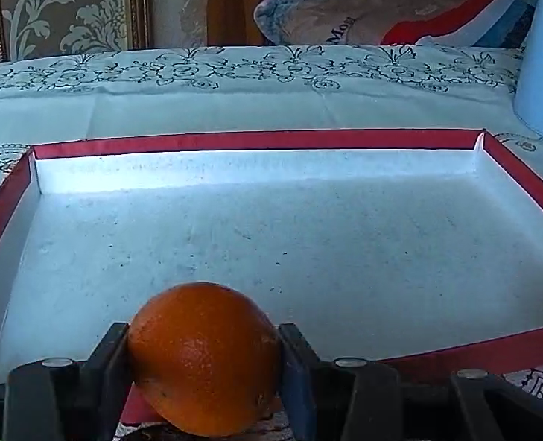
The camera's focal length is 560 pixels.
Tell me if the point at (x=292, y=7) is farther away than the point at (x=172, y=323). yes
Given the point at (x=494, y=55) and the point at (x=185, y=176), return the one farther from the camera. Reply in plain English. the point at (x=494, y=55)
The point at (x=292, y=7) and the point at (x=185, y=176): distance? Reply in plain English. Close to 94.4 centimeters.
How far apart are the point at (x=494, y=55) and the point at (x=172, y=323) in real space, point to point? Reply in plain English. Approximately 70.0 centimeters.
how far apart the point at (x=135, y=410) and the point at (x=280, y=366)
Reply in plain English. Straight line: 8.2 centimeters.
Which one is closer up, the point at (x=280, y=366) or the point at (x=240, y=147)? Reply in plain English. The point at (x=280, y=366).
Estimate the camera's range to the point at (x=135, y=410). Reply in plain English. About 19.1 centimeters from the camera.
